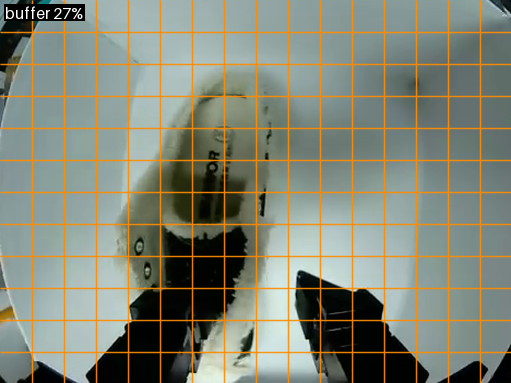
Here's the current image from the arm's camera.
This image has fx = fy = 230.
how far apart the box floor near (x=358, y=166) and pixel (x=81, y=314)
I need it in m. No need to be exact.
0.28

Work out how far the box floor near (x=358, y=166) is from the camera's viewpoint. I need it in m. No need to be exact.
0.18

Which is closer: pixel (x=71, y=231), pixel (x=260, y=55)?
pixel (x=71, y=231)

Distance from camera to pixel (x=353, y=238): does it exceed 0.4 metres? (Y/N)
N

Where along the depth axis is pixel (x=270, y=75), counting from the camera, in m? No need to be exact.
0.18

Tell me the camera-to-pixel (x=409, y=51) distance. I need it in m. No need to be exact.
0.13

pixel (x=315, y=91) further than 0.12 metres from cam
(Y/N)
Y

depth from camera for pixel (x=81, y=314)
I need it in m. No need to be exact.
0.14

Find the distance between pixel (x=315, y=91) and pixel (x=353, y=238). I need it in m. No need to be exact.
0.13

